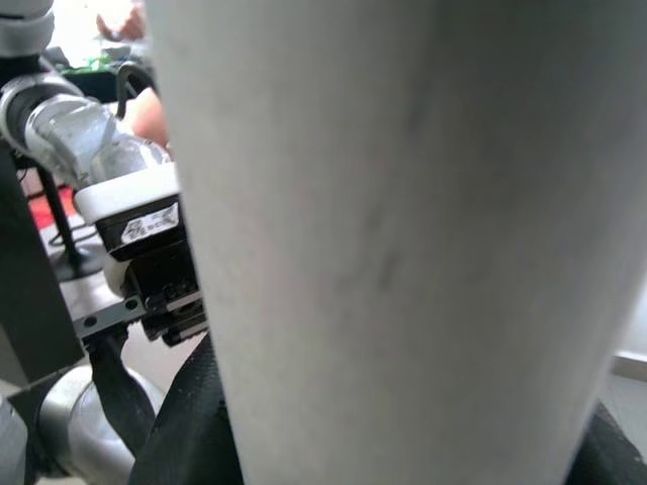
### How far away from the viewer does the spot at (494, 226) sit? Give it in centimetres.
4.5 cm

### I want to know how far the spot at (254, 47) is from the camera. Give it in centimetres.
4.2 cm

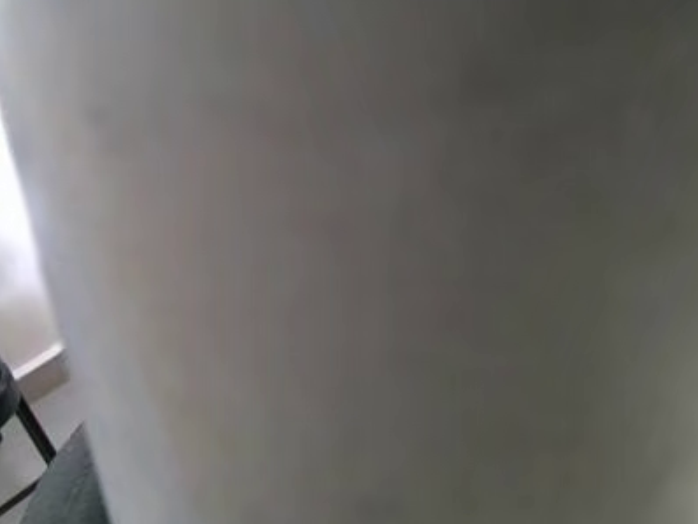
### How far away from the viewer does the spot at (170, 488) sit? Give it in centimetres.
6.0 cm

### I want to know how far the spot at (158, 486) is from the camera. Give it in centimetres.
6.1 cm

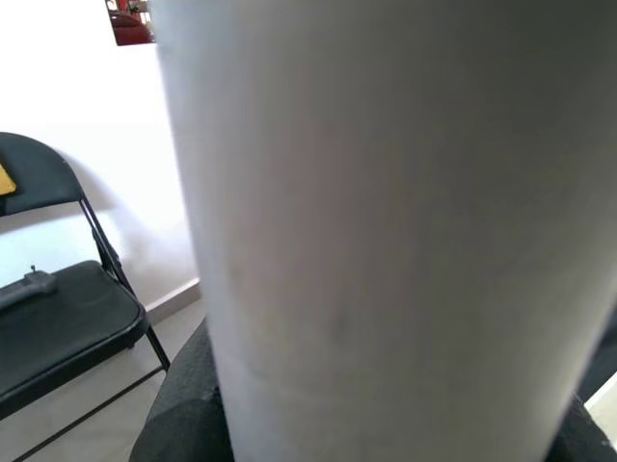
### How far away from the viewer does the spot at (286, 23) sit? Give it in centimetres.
4.3 cm

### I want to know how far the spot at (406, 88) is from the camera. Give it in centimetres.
4.3 cm

